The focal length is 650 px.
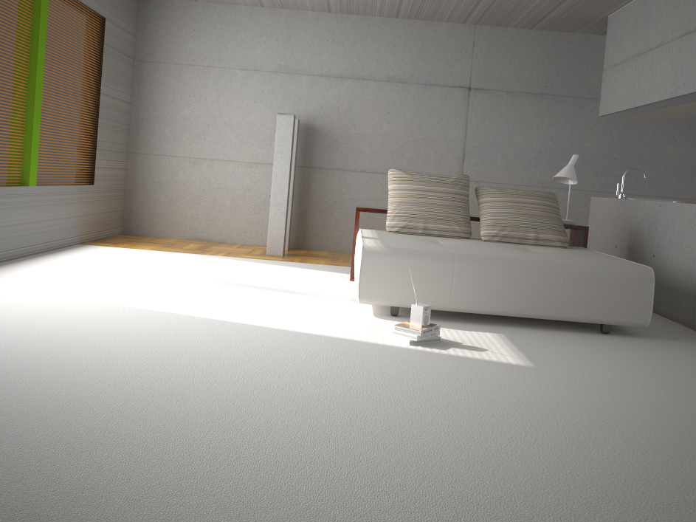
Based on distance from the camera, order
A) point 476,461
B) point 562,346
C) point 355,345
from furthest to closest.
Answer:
point 562,346 → point 355,345 → point 476,461

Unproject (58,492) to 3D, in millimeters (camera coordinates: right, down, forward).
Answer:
(-839, 667, 1962)

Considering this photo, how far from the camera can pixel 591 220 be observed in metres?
7.68

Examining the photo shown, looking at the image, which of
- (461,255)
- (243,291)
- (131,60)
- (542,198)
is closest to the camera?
(461,255)

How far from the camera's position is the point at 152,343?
359 centimetres

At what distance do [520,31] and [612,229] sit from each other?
3.04 m

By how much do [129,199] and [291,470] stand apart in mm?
7147

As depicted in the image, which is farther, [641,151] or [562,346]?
[641,151]

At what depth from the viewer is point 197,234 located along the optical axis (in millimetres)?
8709

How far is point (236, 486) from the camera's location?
6.84 ft

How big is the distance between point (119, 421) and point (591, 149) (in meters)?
7.56

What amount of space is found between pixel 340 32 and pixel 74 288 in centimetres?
511

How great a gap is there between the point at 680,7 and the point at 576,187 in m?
3.12

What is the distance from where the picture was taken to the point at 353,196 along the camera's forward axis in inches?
340

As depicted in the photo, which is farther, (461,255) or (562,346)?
(461,255)

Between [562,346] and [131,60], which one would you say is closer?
[562,346]

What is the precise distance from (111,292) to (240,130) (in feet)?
13.7

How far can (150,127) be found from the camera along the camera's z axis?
28.0 feet

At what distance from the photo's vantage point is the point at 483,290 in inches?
186

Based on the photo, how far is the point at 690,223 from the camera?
215 inches

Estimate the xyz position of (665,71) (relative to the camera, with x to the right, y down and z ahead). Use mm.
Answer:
(2986, -1780, 6000)

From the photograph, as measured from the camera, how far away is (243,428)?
2.54 meters

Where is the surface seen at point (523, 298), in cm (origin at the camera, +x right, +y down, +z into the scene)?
(126, 27, 474)
